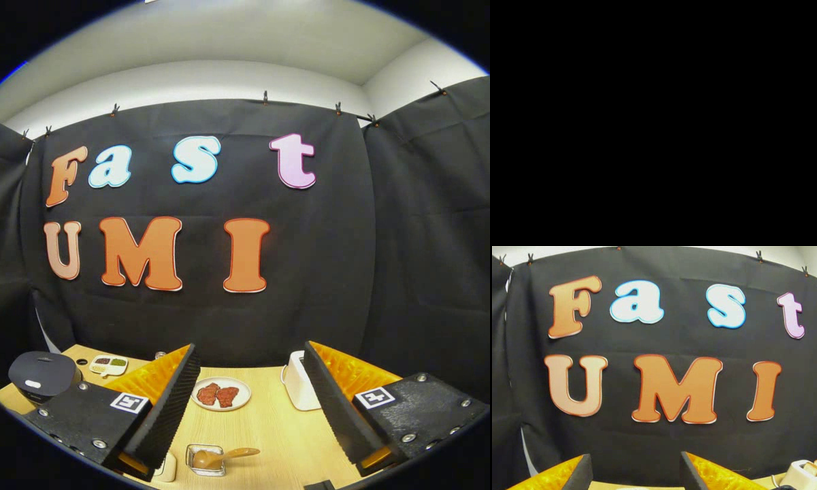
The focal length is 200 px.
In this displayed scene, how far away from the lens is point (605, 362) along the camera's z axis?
797mm

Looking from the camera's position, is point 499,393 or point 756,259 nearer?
point 499,393

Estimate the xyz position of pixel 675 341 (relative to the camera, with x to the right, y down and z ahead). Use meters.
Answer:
(0.087, -0.122, 0.793)

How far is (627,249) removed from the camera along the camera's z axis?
2.681 ft

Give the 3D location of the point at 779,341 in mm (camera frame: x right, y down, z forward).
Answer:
(615, -146, 778)

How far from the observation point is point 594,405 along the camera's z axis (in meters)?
0.808

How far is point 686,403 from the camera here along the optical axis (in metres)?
0.788

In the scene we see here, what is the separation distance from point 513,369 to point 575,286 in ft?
1.965

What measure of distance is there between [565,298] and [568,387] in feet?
1.646

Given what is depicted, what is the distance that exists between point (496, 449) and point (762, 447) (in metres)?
1.311

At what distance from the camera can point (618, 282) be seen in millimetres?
814

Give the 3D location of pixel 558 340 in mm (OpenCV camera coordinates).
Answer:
(-450, -154, 818)

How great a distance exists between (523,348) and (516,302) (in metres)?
0.319

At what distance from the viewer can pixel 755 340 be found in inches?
30.78

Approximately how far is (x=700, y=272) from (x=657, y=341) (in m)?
0.453

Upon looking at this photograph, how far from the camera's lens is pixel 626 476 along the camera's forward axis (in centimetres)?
81.3

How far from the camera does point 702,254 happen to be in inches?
31.62

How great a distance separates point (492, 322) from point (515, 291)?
0.883 feet

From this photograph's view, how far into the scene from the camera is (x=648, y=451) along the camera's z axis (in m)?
0.799
